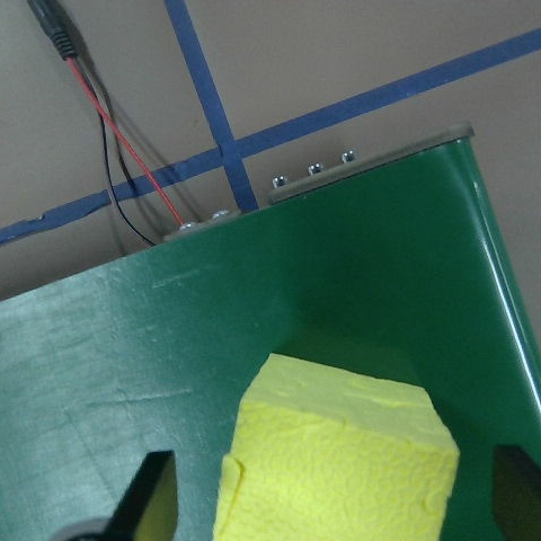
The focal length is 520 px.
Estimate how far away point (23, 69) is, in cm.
27.3
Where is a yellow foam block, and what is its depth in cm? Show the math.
Pixel: (343, 455)
Opposite edges: (232, 444), (450, 492)
Apparent size = sqrt((450 - 232)^2 + (492 - 444)^2) = 223 px
Actual size ≈ 6.4 cm
Depth = focal length * actual size / apparent size = 520 * 6.4 / 223 = 14.9 cm
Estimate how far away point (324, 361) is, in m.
0.198
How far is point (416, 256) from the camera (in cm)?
19.3
